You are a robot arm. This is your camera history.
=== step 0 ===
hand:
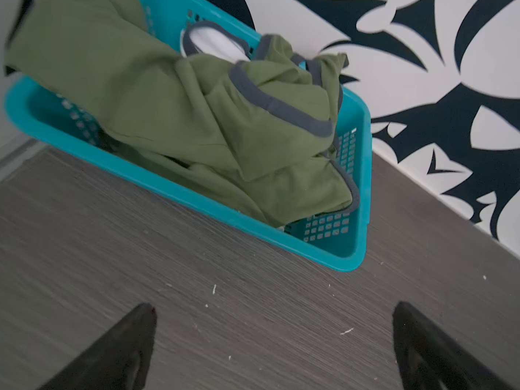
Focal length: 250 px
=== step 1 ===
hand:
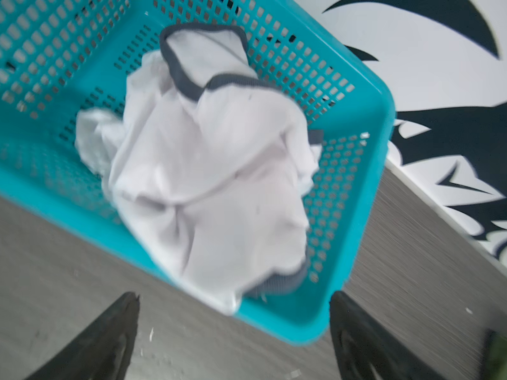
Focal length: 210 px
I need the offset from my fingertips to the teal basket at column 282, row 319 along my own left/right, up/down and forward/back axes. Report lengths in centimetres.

4.4 right / 8.1 down / 4.8 forward

